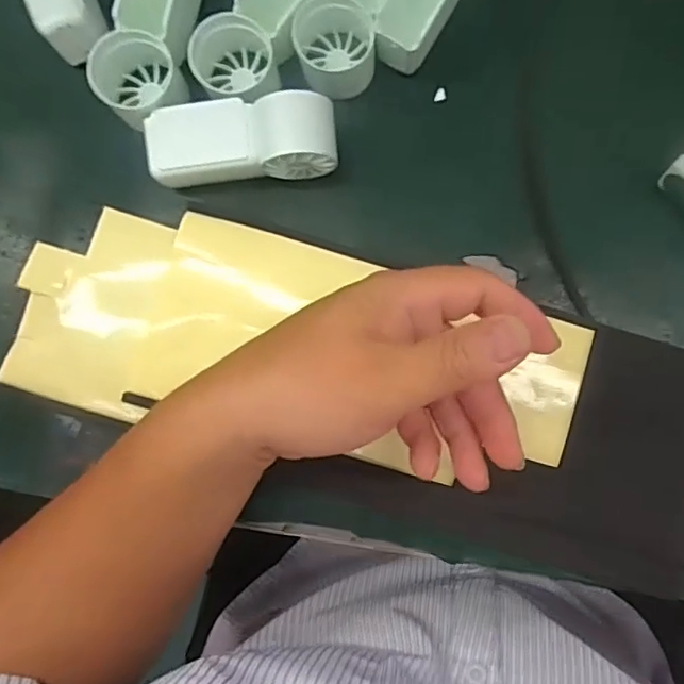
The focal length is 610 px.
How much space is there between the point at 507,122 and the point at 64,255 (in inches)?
9.64

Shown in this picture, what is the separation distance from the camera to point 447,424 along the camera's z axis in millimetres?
264

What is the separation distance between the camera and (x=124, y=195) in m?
0.341

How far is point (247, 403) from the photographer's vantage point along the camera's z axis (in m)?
0.233

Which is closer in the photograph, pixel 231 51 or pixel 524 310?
pixel 524 310

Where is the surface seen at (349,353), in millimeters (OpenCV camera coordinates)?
(4, 5, 223)

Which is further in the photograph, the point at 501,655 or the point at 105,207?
the point at 105,207

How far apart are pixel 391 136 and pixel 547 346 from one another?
0.501 ft

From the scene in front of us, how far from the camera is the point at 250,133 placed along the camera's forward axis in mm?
310

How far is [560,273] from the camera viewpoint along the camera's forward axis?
32.1cm

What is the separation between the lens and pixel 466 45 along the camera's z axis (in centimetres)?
33.1

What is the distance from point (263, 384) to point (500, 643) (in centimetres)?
19.7

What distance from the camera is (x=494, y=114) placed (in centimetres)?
32.9

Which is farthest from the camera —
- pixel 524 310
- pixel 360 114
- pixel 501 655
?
pixel 360 114

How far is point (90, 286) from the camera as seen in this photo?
0.324m

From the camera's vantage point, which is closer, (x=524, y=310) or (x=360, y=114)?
(x=524, y=310)

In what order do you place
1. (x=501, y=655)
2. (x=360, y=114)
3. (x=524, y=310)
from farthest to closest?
(x=360, y=114) > (x=501, y=655) > (x=524, y=310)

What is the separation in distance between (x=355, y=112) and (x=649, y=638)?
44.0cm

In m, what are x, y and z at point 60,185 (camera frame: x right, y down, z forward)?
(-0.145, -0.081, 0.342)

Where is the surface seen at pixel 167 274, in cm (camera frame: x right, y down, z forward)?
(-8.8, -3.4, 32.9)

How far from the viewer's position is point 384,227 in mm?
333

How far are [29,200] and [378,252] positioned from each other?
18.4 centimetres

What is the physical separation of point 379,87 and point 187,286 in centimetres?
14.8
